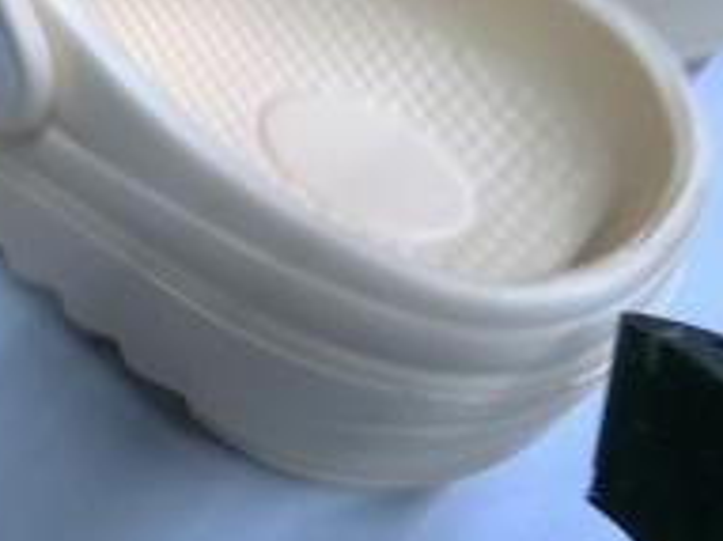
Say the depth of the surface at (285, 319).
About 124 mm from the camera.
In terms of distance from the camera, by what margin does the surface at (721, 130) exceed the surface at (198, 365)?
Approximately 85 mm.
For this image, determine the depth of the surface at (387, 414).
It's about 134 mm away.
For this image, determine the depth of the surface at (232, 444).
It's roughly 153 mm from the lens.
How much distance separates the camera from the surface at (346, 516)?
Roughly 150 mm.
What's the distance from my viewpoint to the surface at (70, 523)?
Estimated at 139 mm.
Not the pixel distance, the real one: how far is the surface at (387, 414) from the surface at (285, 319)?
About 24 mm, straight-line.
